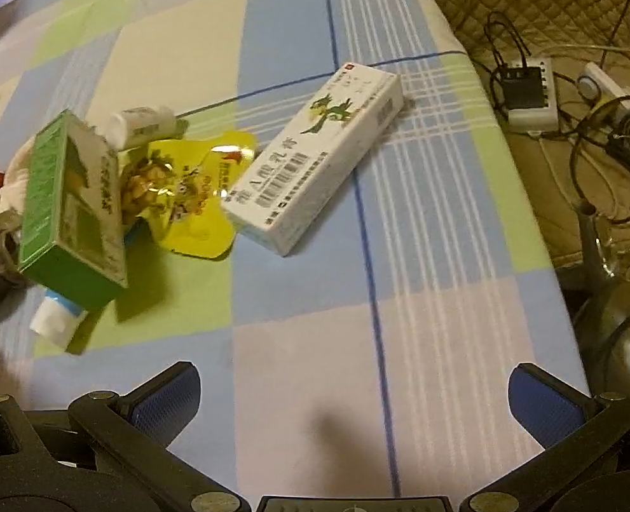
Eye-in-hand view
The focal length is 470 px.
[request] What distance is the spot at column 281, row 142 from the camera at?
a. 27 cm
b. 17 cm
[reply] a
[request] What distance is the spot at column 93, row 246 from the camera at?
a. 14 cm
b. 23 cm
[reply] b
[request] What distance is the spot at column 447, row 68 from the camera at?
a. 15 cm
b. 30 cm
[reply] b
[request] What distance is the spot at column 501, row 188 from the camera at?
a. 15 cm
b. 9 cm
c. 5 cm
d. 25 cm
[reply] d
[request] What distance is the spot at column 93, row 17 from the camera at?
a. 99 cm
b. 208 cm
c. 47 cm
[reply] c
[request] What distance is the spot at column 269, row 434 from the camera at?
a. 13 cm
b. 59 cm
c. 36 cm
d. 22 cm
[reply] d
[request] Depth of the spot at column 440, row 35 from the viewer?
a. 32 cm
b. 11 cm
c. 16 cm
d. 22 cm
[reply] a
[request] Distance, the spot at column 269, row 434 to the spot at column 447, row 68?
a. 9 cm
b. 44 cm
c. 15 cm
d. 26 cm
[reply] d
